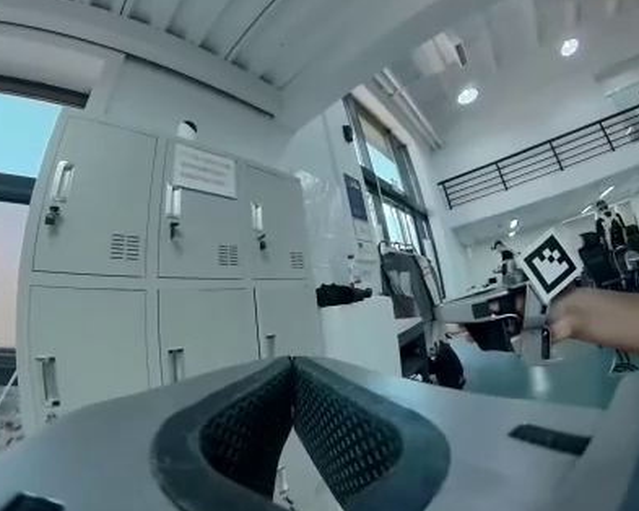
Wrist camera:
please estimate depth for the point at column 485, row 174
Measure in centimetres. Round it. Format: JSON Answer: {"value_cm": 620}
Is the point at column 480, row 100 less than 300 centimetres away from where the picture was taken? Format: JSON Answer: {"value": false}
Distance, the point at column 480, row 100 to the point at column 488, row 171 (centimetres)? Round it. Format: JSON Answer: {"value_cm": 217}
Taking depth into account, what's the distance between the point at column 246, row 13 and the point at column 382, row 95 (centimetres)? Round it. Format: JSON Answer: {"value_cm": 510}
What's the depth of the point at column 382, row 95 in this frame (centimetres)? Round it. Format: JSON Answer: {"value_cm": 520}
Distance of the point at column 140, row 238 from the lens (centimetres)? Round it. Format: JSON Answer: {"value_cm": 54}
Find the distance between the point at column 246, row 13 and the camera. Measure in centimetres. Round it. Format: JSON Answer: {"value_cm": 111}
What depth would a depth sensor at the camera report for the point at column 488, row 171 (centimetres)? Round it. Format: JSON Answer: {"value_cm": 613}
